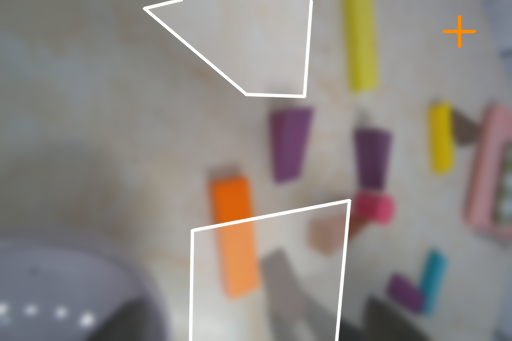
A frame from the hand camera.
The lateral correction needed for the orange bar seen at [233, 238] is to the left.
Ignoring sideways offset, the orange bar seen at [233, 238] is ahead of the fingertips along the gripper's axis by 8.5 centimeters.
